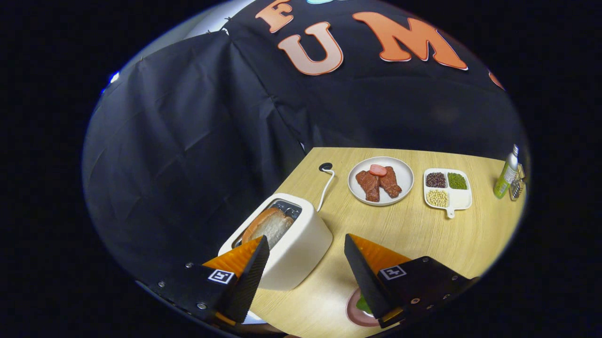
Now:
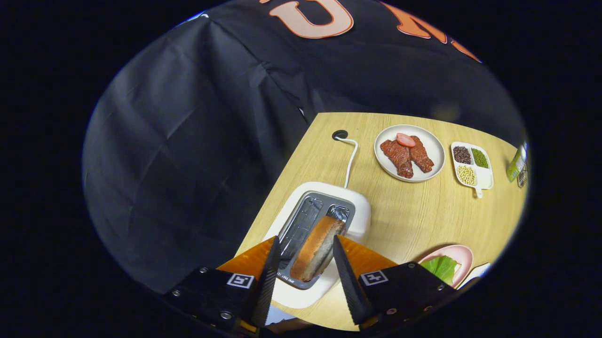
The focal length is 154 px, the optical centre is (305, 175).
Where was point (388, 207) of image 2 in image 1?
[352, 227]
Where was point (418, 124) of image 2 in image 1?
[396, 155]
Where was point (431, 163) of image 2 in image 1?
[399, 189]
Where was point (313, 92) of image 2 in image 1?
[314, 127]
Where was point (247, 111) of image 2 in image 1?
[255, 139]
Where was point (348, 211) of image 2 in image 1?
[297, 214]
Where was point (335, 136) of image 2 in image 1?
[321, 167]
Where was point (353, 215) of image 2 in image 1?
[299, 216]
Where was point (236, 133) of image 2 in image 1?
[242, 157]
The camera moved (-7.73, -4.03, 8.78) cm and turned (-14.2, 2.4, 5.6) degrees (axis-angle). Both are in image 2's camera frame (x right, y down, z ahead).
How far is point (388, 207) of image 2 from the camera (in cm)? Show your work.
Match in image 1: (352, 227)
Lens distortion: too large to triangulate
Estimated depth ≈ 32.1 cm
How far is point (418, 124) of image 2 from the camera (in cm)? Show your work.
Match in image 1: (396, 155)
Lens distortion: too large to triangulate
Estimated depth ≈ 40.7 cm
